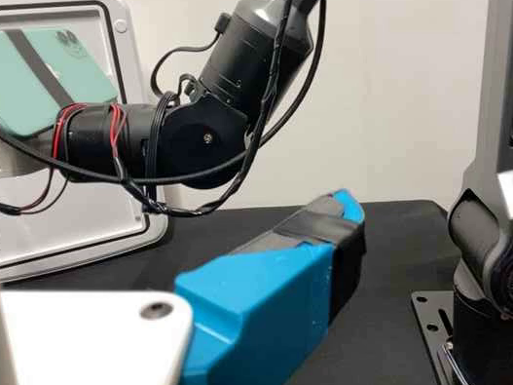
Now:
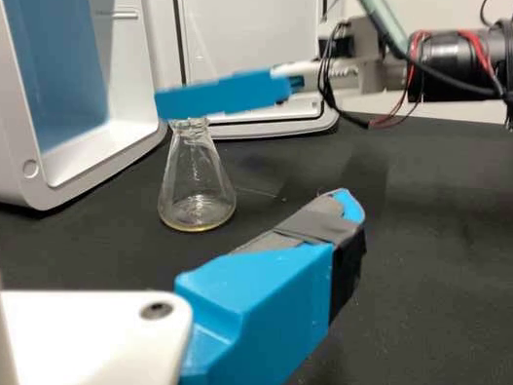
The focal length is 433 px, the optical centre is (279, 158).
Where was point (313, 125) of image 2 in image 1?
[140, 240]
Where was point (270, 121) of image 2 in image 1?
[88, 246]
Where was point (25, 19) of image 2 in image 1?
out of view
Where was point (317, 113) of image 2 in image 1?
[143, 227]
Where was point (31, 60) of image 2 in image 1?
out of view
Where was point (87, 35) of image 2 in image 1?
out of view
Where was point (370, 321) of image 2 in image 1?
out of view
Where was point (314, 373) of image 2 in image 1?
out of view
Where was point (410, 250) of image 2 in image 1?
out of view
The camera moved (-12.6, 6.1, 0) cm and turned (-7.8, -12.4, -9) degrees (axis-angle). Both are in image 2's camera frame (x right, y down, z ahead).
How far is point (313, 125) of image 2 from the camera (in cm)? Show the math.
In image 1: (140, 240)
Lens distortion: small
Corrected for the turn = (140, 240) rotated by (7.8, 12.4, 9) degrees = (233, 164)
Shift in x = 233 - 313 = -80 px
Pixels from centre = 233 - 279 = -46 px
Depth = (focal length · move right - pixels from centre · move ahead) / shift = (433 · (-12.6) - (-46) · 0) / (-80) = (-5455.8 - 0) / (-80) = -5455.8 / (-80) = 68.2 cm
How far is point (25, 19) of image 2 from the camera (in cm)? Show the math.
In image 1: out of view, so can't triangulate
Depth by eye ≈ 64.3 cm
